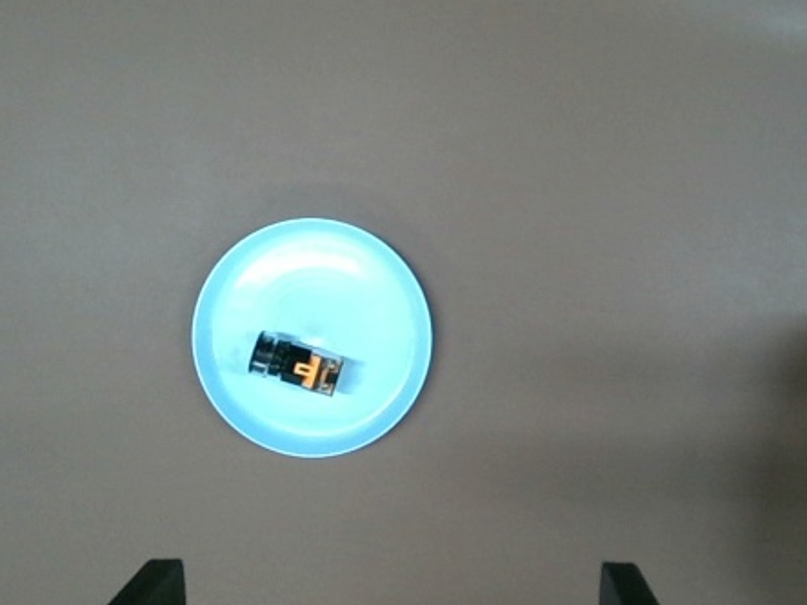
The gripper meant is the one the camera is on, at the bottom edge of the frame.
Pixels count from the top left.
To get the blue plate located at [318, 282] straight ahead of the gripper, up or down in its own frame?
up
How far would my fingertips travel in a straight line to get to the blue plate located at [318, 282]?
approximately 16.4 inches
